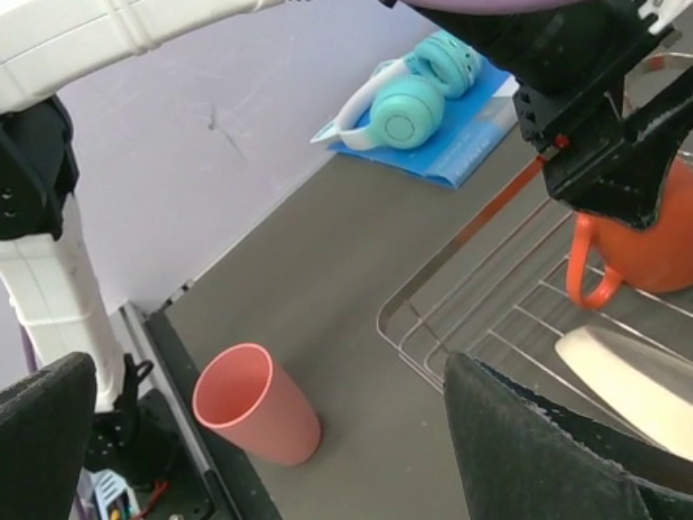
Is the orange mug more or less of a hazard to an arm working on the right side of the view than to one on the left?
More.
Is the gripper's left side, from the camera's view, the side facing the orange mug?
No.
